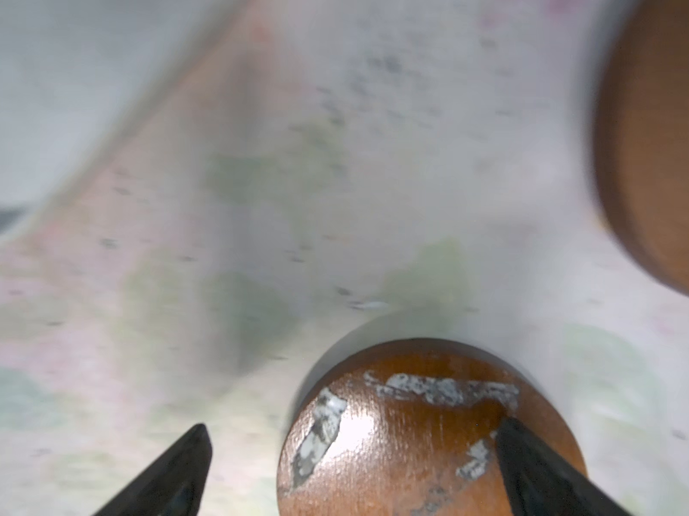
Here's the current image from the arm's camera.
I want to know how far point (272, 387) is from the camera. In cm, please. about 11.1 cm
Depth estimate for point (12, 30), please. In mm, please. about 100 mm
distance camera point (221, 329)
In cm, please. about 11.1 cm
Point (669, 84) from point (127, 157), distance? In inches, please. about 6.5 in
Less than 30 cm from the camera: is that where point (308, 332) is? yes
